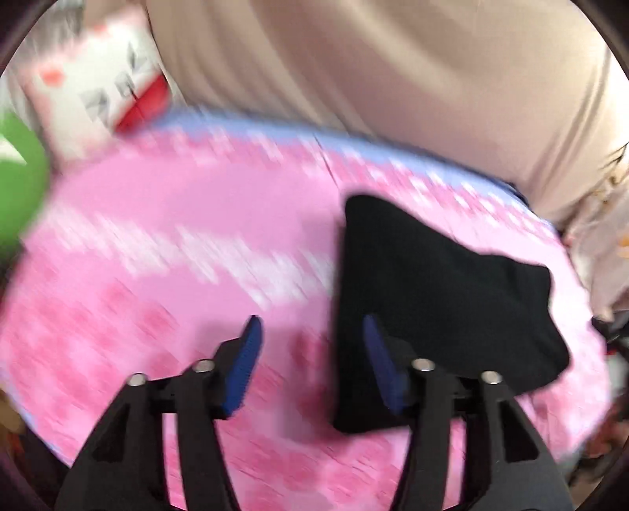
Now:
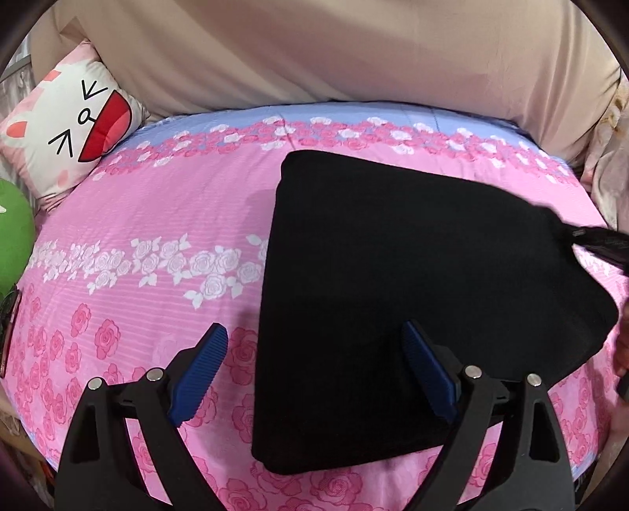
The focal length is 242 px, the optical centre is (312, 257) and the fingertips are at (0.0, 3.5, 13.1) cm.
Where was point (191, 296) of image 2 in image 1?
[255, 297]
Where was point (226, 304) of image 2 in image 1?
[292, 312]
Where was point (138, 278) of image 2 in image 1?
[193, 270]
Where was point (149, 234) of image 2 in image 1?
[199, 227]
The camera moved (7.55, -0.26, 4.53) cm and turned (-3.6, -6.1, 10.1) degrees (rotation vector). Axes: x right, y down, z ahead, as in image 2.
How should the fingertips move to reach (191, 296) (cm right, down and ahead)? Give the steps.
In image 1: (255, 297)
Lens distortion: too large to triangulate
Depth by eye ≈ 17.8 cm
Right of the camera ≈ -9.9 cm
Down from the camera ≈ 3.3 cm
From the fingertips = (right, down, depth) - fingertips = (-9.9, 3.3, 17.8) - (0.0, 3.5, 13.1) = (-9.9, -0.2, 4.7) cm
Would closing now pinch that exact spot? no
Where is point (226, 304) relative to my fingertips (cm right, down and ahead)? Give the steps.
In image 1: (292, 312)
Lens distortion: small
With the camera's turn undone = (292, 312) rotated by (3.6, 6.1, -10.1) degrees = (326, 297)
Disparity in x = 326 - 226 = 100 px
Pixels from centre = 326 - 312 = 14 px
Depth = (focal length * move right - pixels from centre * move ahead) / disparity = (242 * 7.55 - 14 * 4.53) / 100 = (1827.1 - 63.42) / 100 = 1763.68 / 100 = 17.6 cm
Right of the camera ≈ -6.7 cm
Down from the camera ≈ 3.7 cm
From the fingertips = (right, down, depth) - fingertips = (-6.7, 3.7, 17.6) - (0.0, 3.5, 13.1) = (-6.7, 0.2, 4.5) cm
Would closing now pinch that exact spot? no
